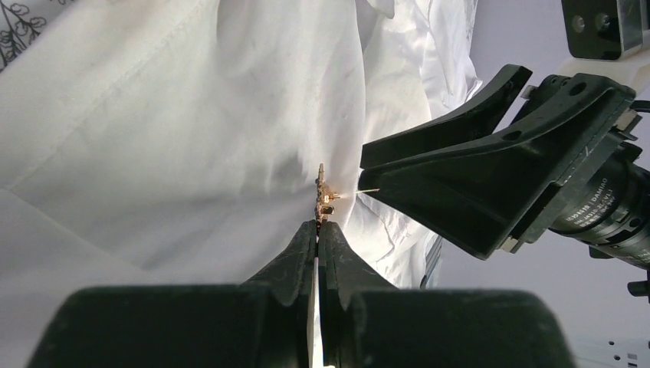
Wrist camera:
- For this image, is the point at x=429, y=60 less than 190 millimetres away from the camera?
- no
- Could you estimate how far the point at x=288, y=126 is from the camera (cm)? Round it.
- Approximately 18 centimetres.
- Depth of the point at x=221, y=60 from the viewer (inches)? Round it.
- Its depth is about 5 inches.
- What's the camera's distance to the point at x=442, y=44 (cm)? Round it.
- The depth is 39 centimetres.
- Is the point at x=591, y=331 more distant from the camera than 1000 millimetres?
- no
